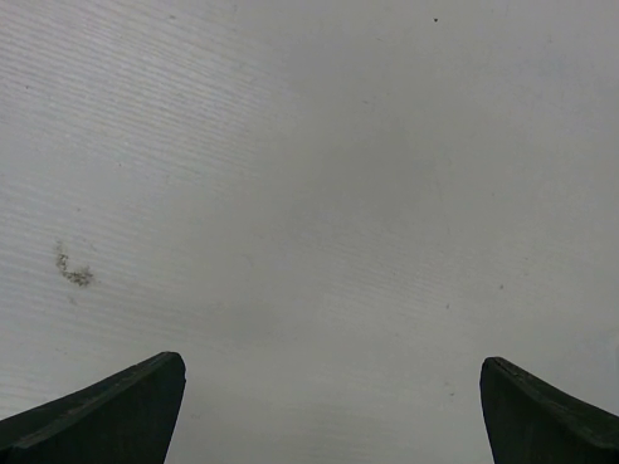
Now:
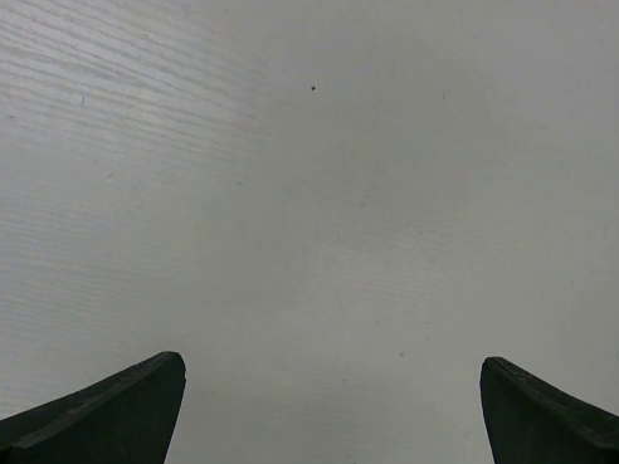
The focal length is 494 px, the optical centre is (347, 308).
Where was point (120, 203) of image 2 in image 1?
[260, 107]
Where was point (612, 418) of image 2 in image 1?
on the gripper
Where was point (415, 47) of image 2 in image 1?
out of view
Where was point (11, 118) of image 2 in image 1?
[173, 17]
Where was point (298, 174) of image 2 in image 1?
[419, 99]
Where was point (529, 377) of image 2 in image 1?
on the gripper
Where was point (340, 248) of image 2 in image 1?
[452, 175]
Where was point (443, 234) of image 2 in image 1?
[545, 173]
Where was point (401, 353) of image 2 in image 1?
[502, 286]
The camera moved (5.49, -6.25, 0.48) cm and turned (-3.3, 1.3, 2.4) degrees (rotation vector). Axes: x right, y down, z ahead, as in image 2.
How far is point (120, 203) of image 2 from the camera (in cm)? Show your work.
Same point in image 1: (260, 107)
Lens distortion: small
With the camera's turn undone = (260, 107) rotated by (3.3, -1.3, -2.4) degrees = (237, 76)
Disparity in y = 76 - 203 = -127 px
Pixels from centre = 76 - 308 = -232 px
Depth = (focal length × move down - pixels from centre × move ahead) / disparity = (494 × (-6.25) - (-232) × 0.48) / (-127) = (-3087.5 - (-111.36)) / (-127) = -2976.14 / (-127) = 23.4 cm
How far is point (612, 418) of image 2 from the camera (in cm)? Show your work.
Same point in image 1: it moves with the camera, so can't triangulate
Depth ≈ 9.6 cm
